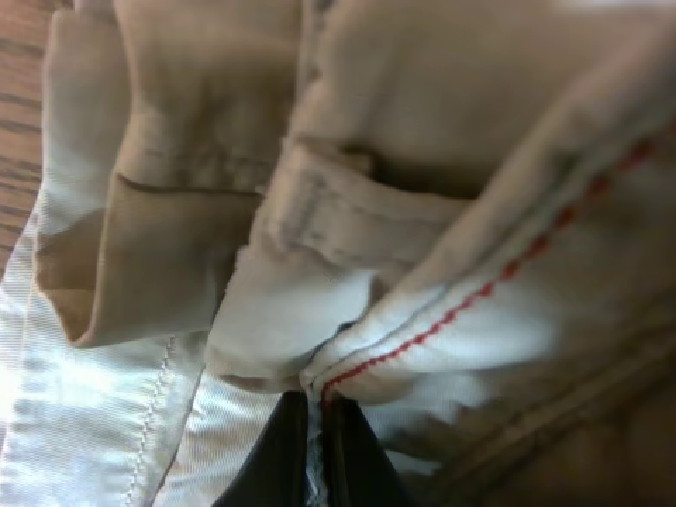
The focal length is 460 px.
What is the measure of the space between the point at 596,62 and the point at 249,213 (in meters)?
0.061

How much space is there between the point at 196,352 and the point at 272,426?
28 millimetres

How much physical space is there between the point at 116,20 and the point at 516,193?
0.233ft

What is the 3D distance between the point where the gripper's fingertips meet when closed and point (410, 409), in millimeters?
19

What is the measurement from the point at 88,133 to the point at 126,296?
0.097 ft

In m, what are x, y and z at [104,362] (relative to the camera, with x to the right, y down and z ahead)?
(-0.049, 0.023, 0.095)

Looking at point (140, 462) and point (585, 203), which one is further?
point (140, 462)

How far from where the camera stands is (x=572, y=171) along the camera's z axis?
0.074 m

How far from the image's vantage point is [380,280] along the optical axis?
8.3 centimetres

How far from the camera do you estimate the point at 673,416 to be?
97mm

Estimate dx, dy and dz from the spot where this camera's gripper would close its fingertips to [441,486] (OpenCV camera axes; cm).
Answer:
(2.7, 1.9, 0.9)

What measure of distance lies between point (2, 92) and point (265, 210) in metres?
0.049

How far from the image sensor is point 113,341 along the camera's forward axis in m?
0.083

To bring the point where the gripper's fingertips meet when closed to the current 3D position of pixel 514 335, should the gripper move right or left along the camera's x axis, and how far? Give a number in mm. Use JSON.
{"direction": "right", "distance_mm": 36}

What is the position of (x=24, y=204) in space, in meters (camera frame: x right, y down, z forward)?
(-0.059, -0.009, 0.083)

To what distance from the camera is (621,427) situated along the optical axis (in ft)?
0.325

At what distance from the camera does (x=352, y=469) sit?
63mm

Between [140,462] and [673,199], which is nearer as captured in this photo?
[673,199]

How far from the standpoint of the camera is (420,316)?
0.275 feet

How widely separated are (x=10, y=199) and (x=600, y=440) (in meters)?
0.129

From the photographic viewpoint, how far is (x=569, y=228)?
7.8cm

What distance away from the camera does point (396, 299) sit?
83 mm

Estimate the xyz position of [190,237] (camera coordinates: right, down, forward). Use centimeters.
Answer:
(-2.7, -0.3, 8.2)

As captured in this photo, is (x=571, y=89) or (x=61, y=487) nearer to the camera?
(x=571, y=89)

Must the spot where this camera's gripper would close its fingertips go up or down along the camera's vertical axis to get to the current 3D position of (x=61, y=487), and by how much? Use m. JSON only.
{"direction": "down", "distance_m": 0.019}
